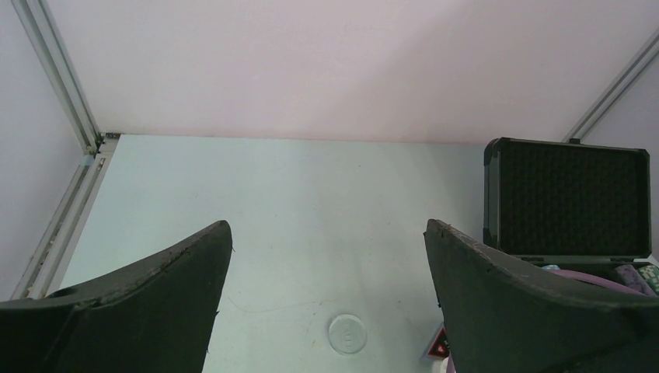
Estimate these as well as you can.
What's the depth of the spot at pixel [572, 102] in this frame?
It's about 83.4cm away.
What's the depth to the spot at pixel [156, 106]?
The depth is 66.6cm.
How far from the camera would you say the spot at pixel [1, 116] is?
It's roughly 46.3cm from the lens.
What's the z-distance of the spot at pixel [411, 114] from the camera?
It's roughly 78.4cm from the lens.
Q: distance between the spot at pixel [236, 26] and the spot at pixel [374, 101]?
Roughly 31.9cm in a straight line.
